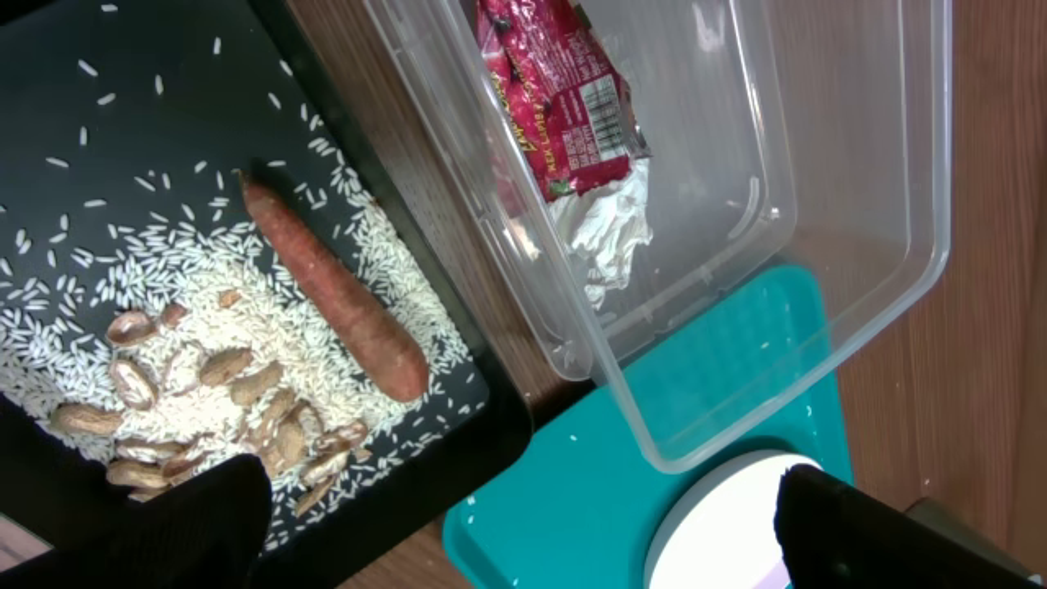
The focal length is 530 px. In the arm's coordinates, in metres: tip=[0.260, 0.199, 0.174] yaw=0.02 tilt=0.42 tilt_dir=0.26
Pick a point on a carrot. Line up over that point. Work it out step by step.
Carrot: at (336, 287)
Spot straight below the gripper: (372, 242)
Gap right in the picture ≈ -0.019 m
Gap up in the picture ≈ -0.015 m
Picture right, in the arm's axes = (cos(yaw), sin(yaw)) = (cos(0.02), sin(0.02)) = (1.000, 0.020)
Picture up, in the arm's axes = (-sin(yaw), cos(yaw)) = (-0.020, 1.000)
Move = gap right * picture right + gap up * picture up = -0.019 * (1.000, 0.020) + (-0.015) * (-0.020, 1.000) = (-0.019, -0.015) m
Target = tip + move = (0.260, 0.199) + (-0.019, -0.015) = (0.241, 0.184) m
Length of the move = sqrt((-0.019)^2 + (-0.015)^2) = 0.024 m
Lined up before moving (within 0.02 m)? 0.024 >= 0.02, so no
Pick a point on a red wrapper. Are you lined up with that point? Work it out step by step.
Red wrapper: at (557, 82)
Spot straight below the gripper: (372, 242)
Gap right in the picture ≈ 0.075 m
Gap up in the picture ≈ 0.072 m
Picture right, in the arm's axes = (cos(yaw), sin(yaw)) = (cos(0.02), sin(0.02)) = (1.000, 0.020)
Picture up, in the arm's axes = (-sin(yaw), cos(yaw)) = (-0.020, 1.000)
Move = gap right * picture right + gap up * picture up = 0.075 * (1.000, 0.020) + 0.072 * (-0.020, 1.000) = (0.074, 0.073) m
Target = tip + move = (0.260, 0.199) + (0.074, 0.073) = (0.334, 0.272) m
Length of the move = sqrt(0.074^2 + 0.073^2) = 0.104 m
Lined up (within 0.02 m)? 0.104 >= 0.02, so no
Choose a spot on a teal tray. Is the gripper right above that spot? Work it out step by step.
Teal tray: at (573, 478)
Spot straight below the gripper: (372, 242)
Gap right in the picture ≈ 0.116 m
Gap up in the picture ≈ -0.174 m
Picture right, in the arm's axes = (cos(yaw), sin(yaw)) = (cos(0.02), sin(0.02)) = (1.000, 0.020)
Picture up, in the arm's axes = (-sin(yaw), cos(yaw)) = (-0.020, 1.000)
Move = gap right * picture right + gap up * picture up = 0.116 * (1.000, 0.020) + (-0.174) * (-0.020, 1.000) = (0.119, -0.172) m
Target = tip + move = (0.260, 0.199) + (0.119, -0.172) = (0.379, 0.027) m
Length of the move = sqrt(0.119^2 + (-0.172)^2) = 0.209 m
Lined up (within 0.02 m)? 0.209 >= 0.02, so no
